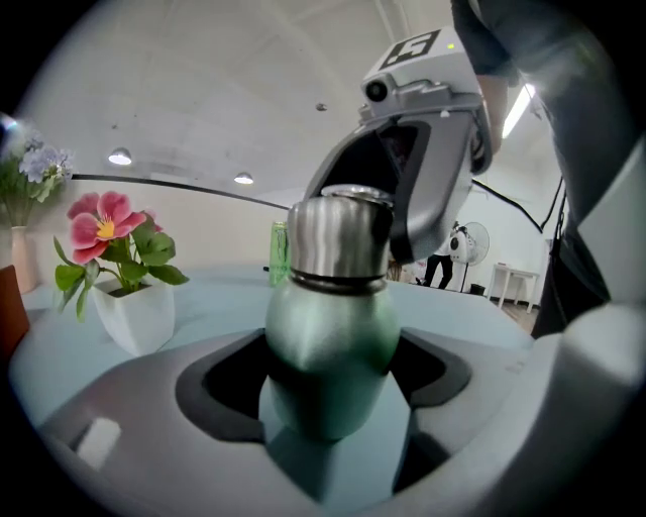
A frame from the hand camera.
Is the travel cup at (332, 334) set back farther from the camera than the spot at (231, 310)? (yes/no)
No
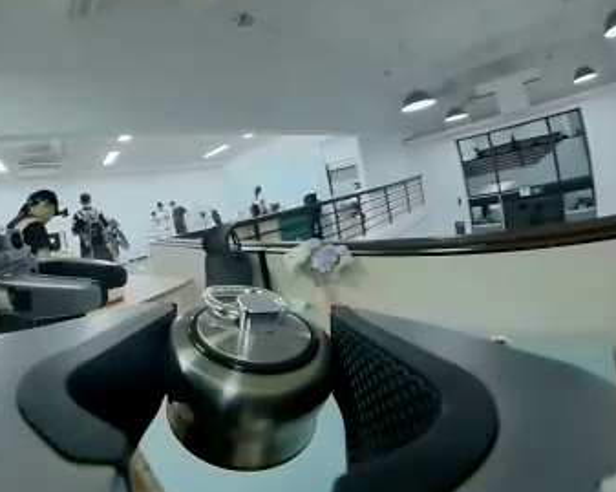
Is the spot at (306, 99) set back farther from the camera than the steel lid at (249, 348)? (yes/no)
Yes
